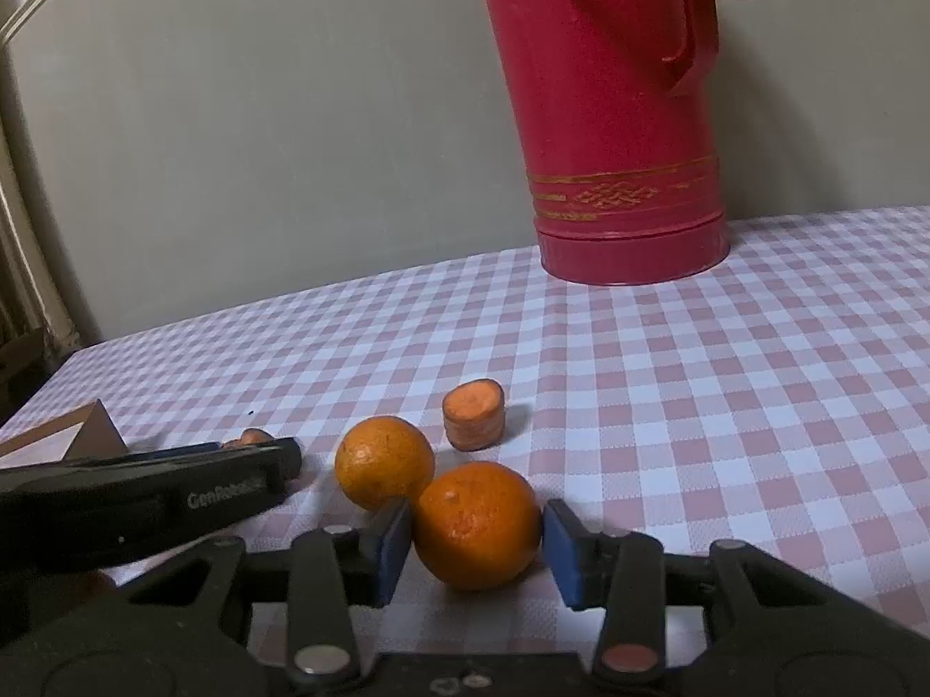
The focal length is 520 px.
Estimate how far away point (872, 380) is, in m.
0.196
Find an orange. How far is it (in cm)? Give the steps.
Location: (476, 519)
Endpoints: (476, 462), (476, 589)
Size in the image = 589 - 462 = 127 px
True size ≈ 3.5 cm
Depth = focal length × true size / size in the image = 520 × 3.5 / 127 = 14.3 cm
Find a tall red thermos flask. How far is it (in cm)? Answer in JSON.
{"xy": [601, 4], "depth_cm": 24.1}
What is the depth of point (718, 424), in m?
0.204
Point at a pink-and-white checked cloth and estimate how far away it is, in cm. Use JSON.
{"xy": [839, 399], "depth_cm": 19.3}
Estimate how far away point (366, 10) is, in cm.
38.4
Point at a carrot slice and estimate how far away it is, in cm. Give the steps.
Location: (473, 405)
Endpoints: (471, 381), (478, 448)
Size in the image = √((478 - 471)² + (448 - 381)²) = 67 px
True size ≈ 2.9 cm
Depth = focal length × true size / size in the image = 520 × 2.9 / 67 = 22.5 cm
